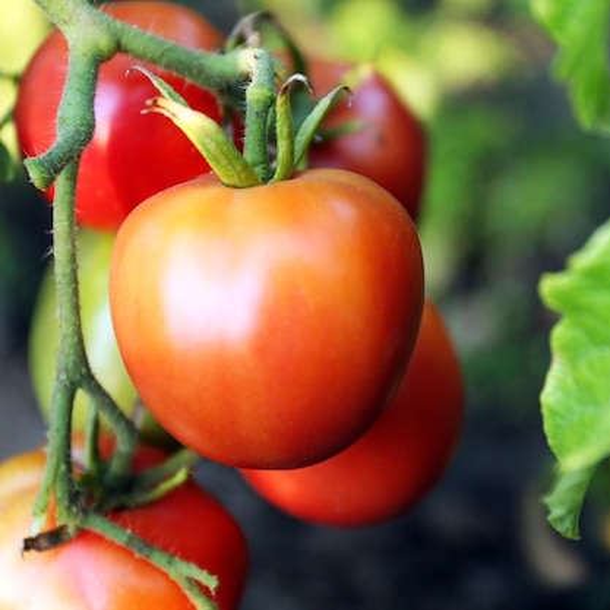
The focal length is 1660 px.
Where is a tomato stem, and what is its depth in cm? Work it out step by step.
Location: (259, 113)
Endpoints: (261, 180), (262, 49)
Size in the image = √((262 - 261)² + (180 - 49)²) = 131 px
Actual size ≈ 2.9 cm
Distance from the camera = focal length · actual size / size in the image = 1660 · 2.9 / 131 = 36.7 cm
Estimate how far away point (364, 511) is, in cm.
44.3
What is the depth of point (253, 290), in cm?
34.6
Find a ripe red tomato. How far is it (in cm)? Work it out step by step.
Location: (268, 313)
Endpoints: (122, 348), (420, 275)
Size in the image = √((420 - 122)² + (348 - 275)²) = 307 px
Actual size ≈ 6.5 cm
Distance from the camera = focal length · actual size / size in the image = 1660 · 6.5 / 307 = 35.1 cm
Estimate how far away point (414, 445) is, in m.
0.443
